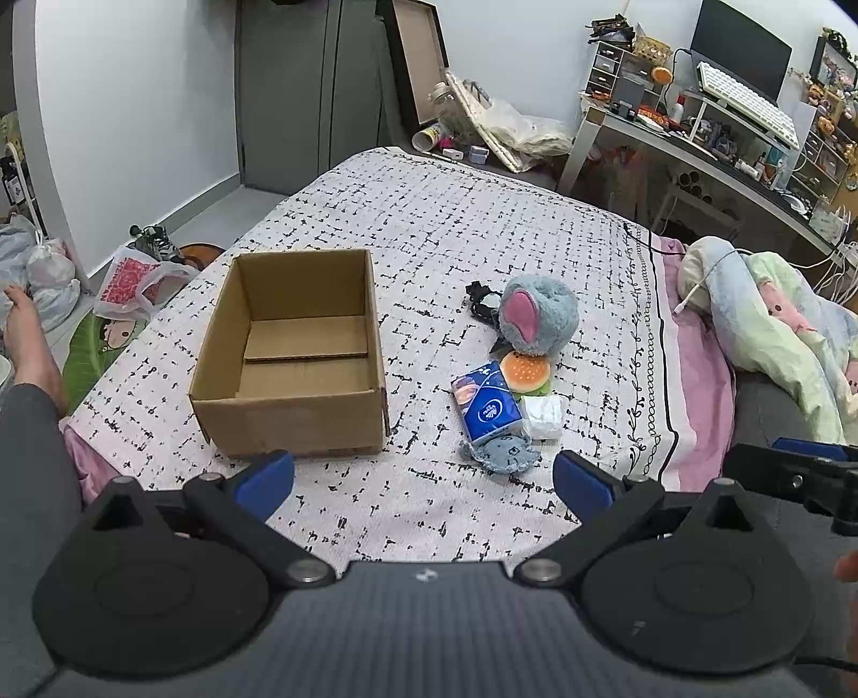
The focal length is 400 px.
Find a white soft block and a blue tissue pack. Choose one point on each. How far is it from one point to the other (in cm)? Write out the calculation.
White soft block: at (543, 416), depth: about 35.6 cm
Blue tissue pack: at (486, 408), depth: about 36.1 cm
Offset across the image: about 5.4 cm
Depth offset = 36.1 - 35.6 = 0.5 cm
Straight-line distance = sqrt(offset across the image^2 + depth offset^2) = sqrt(5.4^2 + 0.5^2) = 5.4 cm
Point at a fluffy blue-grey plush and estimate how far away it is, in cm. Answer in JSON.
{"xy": [537, 314], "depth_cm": 37.6}
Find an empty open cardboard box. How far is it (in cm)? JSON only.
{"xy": [293, 355], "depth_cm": 41.7}
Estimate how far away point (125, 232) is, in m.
1.092
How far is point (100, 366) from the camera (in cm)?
85.2
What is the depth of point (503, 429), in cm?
35.0
